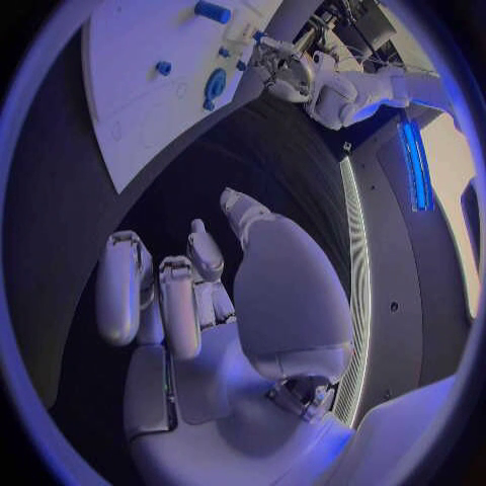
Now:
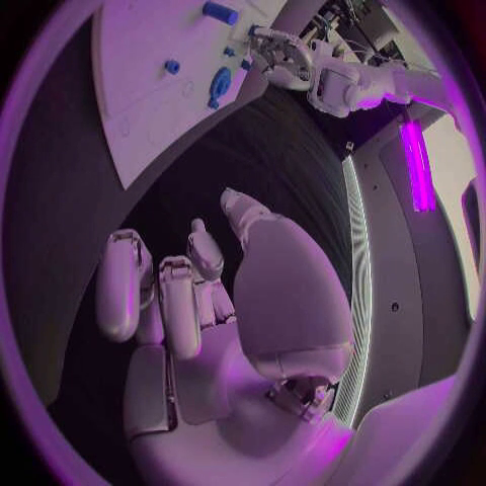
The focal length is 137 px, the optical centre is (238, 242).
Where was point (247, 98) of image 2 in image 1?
[243, 100]
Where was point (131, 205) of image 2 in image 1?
[126, 208]
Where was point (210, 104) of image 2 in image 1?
[205, 106]
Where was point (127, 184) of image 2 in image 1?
[120, 188]
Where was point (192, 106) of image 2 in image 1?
[187, 108]
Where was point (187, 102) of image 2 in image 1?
[182, 104]
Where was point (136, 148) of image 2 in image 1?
[129, 151]
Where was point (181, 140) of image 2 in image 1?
[177, 142]
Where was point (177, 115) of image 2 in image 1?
[172, 117]
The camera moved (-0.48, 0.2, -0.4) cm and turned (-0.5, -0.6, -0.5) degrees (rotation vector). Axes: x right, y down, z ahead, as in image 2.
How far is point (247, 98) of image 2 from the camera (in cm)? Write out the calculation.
In image 1: (243, 100)
Lens distortion: small
Corrected for the turn = (243, 100) rotated by (0.5, 0.6, 0.5) degrees = (246, 97)
Disparity in x = 246 - 247 = -1 px, too small to triangulate
Depth by eye ~ 44.8 cm
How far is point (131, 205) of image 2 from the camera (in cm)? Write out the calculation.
In image 1: (126, 208)
Lens distortion: too large to triangulate
Depth by eye ~ 21.1 cm
